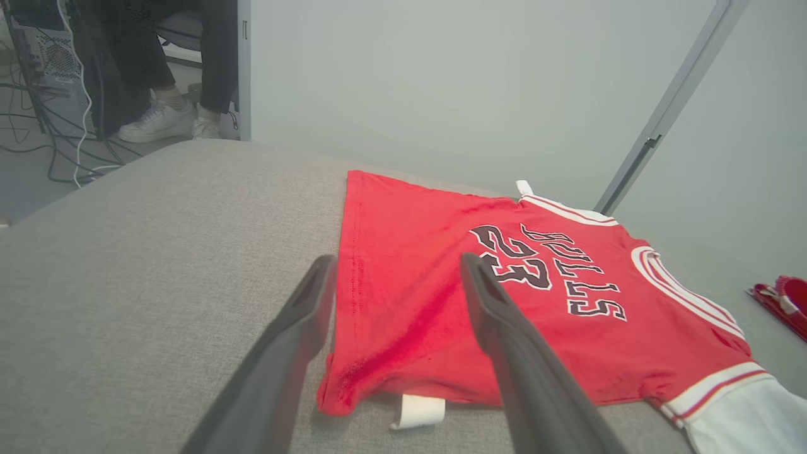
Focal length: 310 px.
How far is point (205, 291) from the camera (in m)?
0.218
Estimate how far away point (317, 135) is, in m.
0.796
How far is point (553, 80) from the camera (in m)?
0.700
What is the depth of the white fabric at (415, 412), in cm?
17.6
